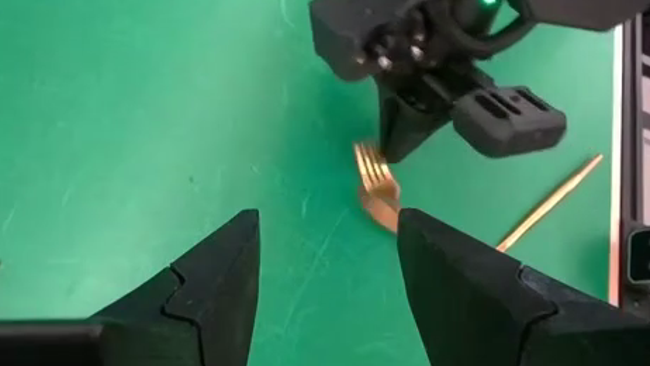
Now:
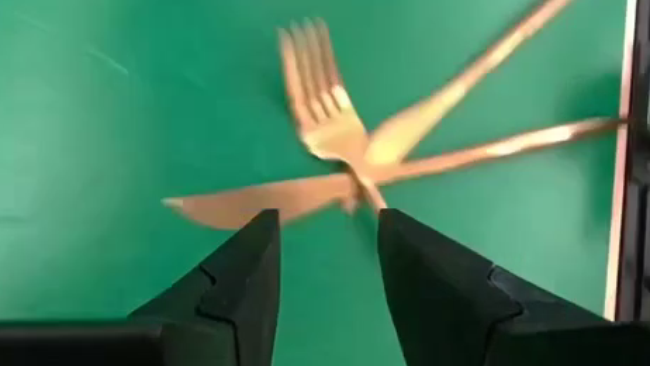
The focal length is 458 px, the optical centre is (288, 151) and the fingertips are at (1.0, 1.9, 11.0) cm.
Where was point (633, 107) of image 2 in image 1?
[621, 262]
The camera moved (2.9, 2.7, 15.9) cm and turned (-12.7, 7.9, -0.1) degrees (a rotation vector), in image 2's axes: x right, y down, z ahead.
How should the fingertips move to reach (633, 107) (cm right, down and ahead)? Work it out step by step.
Same point in image 1: (621, 262)
Lens distortion: small
With the camera's turn undone = (621, 262) rotated by (12.7, -7.9, 0.1) degrees = (525, 154)
Parallax in x = 525 - 633 = -108 px
Pixels from centre = 525 - 288 = 237 px
Depth = (focal length * move right - pixels from centre * move ahead) / parallax = (458 * 2.9 - 237 * 15.9) / (-108) = (1328.2 - 3768.3) / (-108) = -2440.1 / (-108) = 22.6 cm
Right of the camera ≈ 17.3 cm
Down from the camera ≈ -2.2 cm
From the fingertips = (right, down, depth) - fingertips = (17.3, -2.2, 22.6) - (1.0, 1.9, 11.0) = (16.3, -4.1, 11.6) cm
Between the fingers? no
